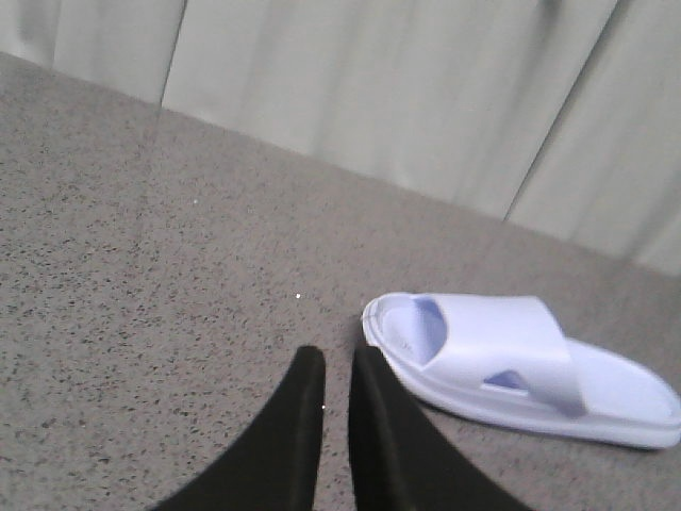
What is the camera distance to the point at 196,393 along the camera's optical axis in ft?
0.905

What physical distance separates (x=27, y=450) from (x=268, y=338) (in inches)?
5.57

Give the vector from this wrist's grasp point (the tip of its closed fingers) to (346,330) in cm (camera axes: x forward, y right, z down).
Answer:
(24.9, 0.4, 3.4)

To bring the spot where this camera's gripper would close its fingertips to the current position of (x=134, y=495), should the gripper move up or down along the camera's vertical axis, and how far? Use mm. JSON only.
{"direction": "down", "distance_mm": 76}

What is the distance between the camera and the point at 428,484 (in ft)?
0.218

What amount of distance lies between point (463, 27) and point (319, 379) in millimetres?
543

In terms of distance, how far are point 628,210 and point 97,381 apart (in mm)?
639

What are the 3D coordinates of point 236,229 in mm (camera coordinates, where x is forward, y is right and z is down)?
(429, -85, -4)

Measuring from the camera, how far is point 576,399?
0.320m

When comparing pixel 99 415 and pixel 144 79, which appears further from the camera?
pixel 144 79

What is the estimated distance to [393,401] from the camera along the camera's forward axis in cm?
8.8

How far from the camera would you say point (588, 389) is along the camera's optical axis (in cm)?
35.6

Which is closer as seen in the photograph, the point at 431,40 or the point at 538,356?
the point at 538,356

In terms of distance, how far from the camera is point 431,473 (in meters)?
0.069

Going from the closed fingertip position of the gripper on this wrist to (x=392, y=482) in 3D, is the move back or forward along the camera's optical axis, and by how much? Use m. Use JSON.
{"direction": "back", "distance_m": 0.049}

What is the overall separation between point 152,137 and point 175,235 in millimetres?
171

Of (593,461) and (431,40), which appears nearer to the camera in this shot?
(593,461)

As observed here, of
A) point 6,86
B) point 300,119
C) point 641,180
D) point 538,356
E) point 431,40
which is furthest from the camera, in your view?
point 641,180

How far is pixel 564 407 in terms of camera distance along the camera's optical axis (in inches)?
12.82

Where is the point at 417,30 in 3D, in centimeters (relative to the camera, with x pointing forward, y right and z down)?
(56.1, 8.1, -21.7)

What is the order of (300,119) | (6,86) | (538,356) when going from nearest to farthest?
1. (538,356)
2. (6,86)
3. (300,119)

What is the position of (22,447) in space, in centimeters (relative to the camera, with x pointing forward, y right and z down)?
(22.2, -13.4, 9.0)

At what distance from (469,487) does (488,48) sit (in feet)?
1.877

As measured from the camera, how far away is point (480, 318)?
1.141 feet

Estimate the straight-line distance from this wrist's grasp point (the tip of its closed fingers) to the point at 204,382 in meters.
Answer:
0.189

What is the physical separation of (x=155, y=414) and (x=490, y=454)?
0.624ft

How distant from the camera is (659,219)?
2.214 feet
